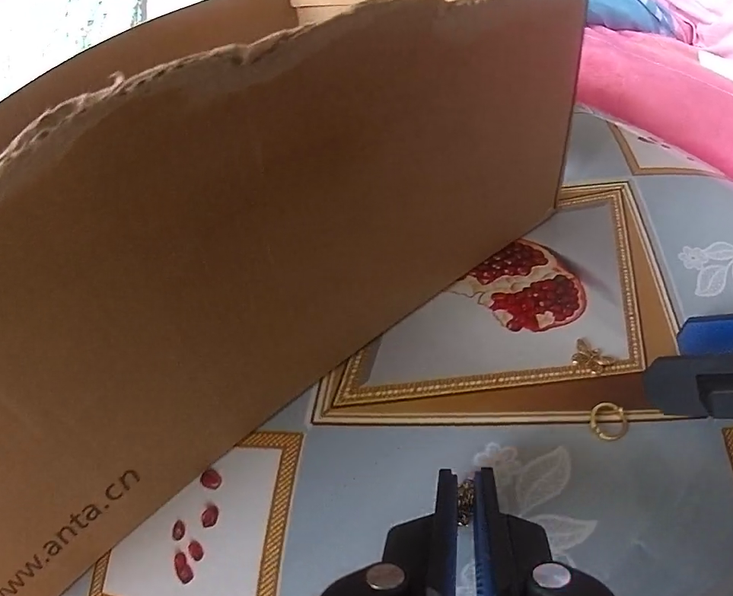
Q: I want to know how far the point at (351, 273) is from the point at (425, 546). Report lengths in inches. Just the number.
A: 3.3
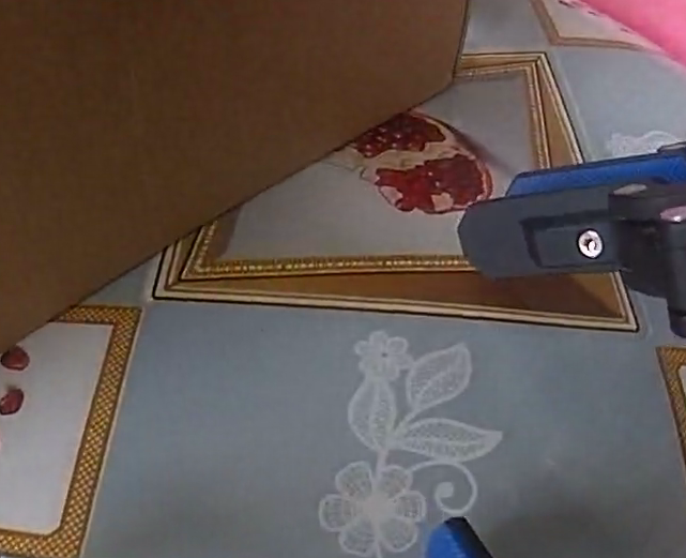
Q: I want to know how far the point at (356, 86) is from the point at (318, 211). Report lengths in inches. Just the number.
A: 1.7
